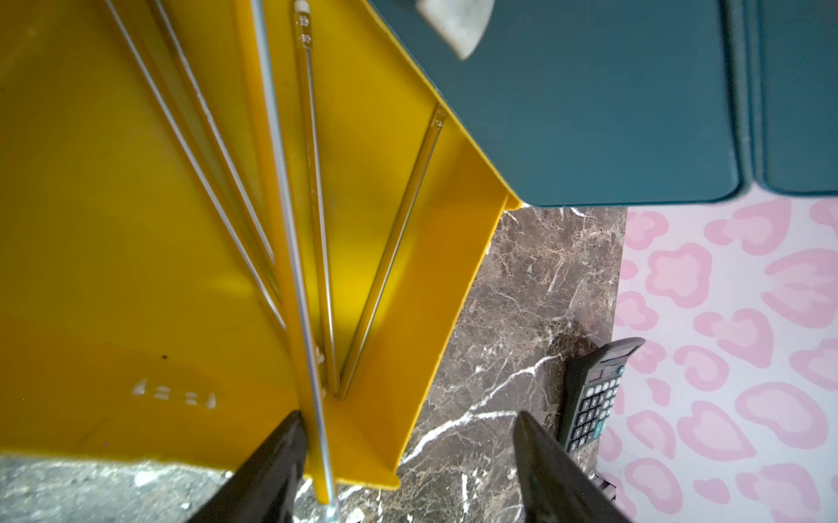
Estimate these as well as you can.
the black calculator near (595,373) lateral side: right
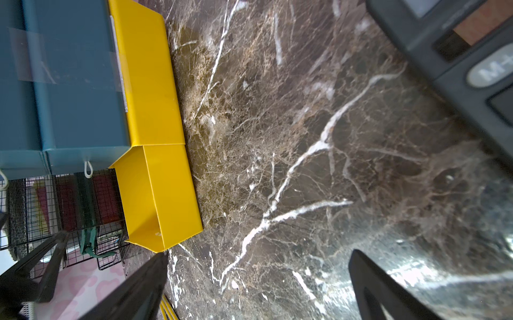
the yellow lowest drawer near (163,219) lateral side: left
